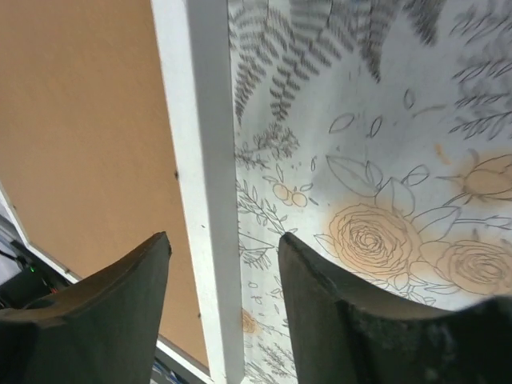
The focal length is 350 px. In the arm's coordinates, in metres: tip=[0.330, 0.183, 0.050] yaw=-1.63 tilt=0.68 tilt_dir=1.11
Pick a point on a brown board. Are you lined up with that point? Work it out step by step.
Brown board: at (50, 62)
Spot straight below the gripper: (275, 190)
Gap right in the image ≈ -0.154 m
Gap up in the image ≈ 0.046 m
Image right, in the arm's axes = (cos(yaw), sin(yaw)) = (cos(-1.63), sin(-1.63)) = (-0.059, -0.998)
Image up, in the arm's axes = (-sin(yaw), cos(yaw)) = (0.998, -0.059)
Move = gap right × image right + gap up × image up = -0.154 × (-0.059, -0.998) + 0.046 × (0.998, -0.059) = (0.055, 0.151) m
New position = tip + move = (0.330, 0.183) + (0.055, 0.151) = (0.385, 0.334) m
Distance to move = √(0.055² + 0.151²) = 0.161 m
Lined up (within 0.02 m)? 0.161 ≥ 0.02, so no
